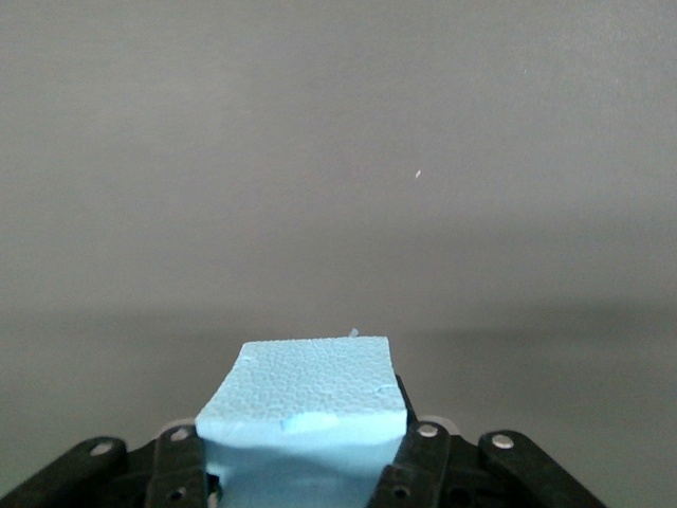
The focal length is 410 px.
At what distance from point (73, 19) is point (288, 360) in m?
0.359

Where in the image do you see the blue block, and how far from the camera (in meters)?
(304, 407), 0.122 meters

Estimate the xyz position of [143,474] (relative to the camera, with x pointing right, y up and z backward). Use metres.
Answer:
(-0.051, -0.056, -0.105)

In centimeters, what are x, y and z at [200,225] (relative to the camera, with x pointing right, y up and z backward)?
(-12.2, 2.8, -35.5)

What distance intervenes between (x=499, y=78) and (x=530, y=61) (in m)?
0.025

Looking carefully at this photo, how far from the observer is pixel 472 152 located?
0.325 m

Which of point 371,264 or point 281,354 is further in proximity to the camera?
point 371,264

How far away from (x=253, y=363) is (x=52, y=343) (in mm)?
339

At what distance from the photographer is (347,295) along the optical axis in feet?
1.160

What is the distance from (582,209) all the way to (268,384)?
298 millimetres

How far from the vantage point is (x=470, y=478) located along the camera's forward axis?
10.3 centimetres

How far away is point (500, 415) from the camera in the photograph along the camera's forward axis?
0.360 meters

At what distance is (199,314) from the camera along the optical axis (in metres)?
0.369

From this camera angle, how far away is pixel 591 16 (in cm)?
30.2

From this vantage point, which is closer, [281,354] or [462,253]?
[281,354]

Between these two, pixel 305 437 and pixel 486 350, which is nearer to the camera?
pixel 305 437

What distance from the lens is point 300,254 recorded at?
35.1 cm

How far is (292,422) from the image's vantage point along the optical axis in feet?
0.387
